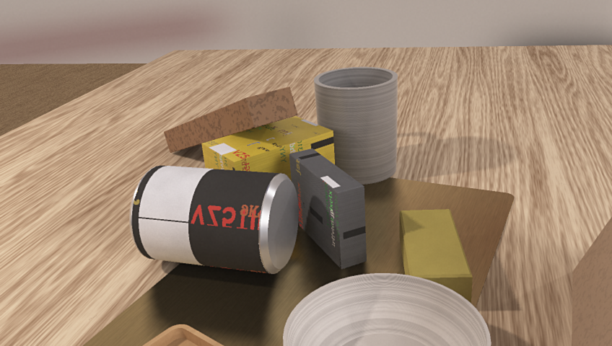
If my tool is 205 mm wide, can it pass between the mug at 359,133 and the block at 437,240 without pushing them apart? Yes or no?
no
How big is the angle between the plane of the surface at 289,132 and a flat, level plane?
about 0°
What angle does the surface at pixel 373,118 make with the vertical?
about 1°
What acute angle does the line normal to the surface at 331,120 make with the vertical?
about 89°
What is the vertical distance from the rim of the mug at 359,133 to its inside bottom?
about 94 mm
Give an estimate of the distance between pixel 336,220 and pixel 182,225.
about 110 mm
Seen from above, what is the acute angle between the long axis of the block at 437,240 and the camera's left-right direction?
about 86°
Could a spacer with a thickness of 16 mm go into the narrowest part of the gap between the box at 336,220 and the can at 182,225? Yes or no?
no
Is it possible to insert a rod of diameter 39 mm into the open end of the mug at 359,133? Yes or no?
yes
